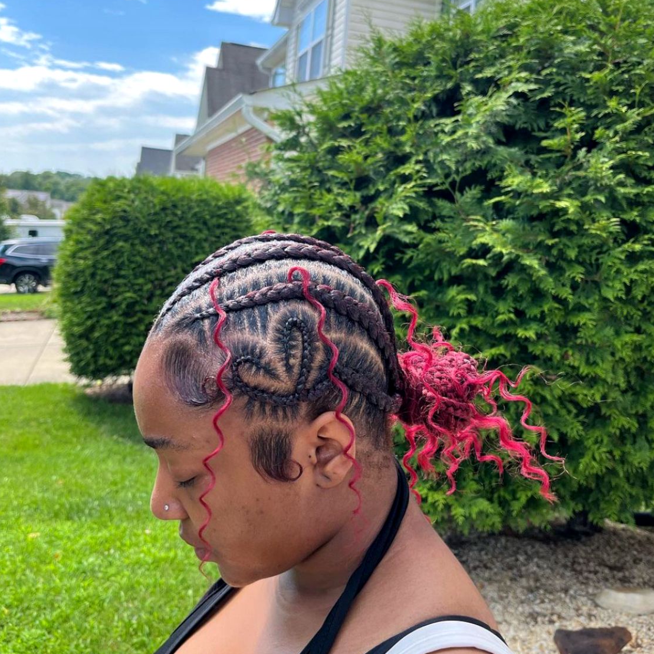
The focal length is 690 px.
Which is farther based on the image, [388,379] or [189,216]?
[189,216]

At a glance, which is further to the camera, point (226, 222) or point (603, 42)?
point (226, 222)

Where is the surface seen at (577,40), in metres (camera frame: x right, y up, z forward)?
(1.24, 1.42, 3.42)

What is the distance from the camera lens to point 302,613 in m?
1.41

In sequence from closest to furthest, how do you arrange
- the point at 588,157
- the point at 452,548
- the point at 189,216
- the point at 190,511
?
the point at 190,511 < the point at 588,157 < the point at 452,548 < the point at 189,216

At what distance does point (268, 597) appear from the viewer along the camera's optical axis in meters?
1.54

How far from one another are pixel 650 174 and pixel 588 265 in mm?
516

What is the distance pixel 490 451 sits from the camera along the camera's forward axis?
2693 mm

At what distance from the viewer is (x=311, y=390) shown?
3.92 ft

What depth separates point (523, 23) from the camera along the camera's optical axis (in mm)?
3523

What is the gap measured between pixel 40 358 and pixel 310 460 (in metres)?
12.3

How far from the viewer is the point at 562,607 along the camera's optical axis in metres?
3.76

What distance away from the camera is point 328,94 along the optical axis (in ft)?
13.2

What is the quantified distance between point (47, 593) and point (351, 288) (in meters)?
3.34

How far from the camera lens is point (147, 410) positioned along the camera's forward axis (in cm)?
125

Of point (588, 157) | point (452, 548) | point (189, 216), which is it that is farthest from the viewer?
point (189, 216)

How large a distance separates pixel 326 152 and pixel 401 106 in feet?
1.65

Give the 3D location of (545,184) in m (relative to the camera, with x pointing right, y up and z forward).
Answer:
(1.00, 0.65, 3.16)

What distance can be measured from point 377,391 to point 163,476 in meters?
0.43

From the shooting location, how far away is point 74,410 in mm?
8279

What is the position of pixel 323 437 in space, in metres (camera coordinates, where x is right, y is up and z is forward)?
(-0.01, -0.20, 1.22)

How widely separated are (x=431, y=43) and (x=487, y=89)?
46 cm
